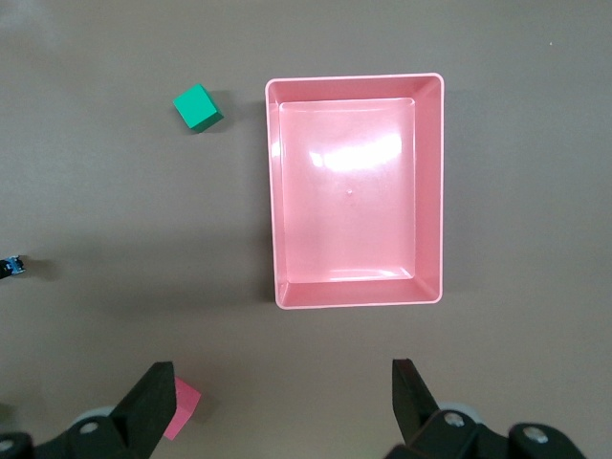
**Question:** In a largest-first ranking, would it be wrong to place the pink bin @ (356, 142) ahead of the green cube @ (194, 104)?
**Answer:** No.

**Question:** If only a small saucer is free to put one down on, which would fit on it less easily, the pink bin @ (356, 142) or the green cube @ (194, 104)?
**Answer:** The pink bin.

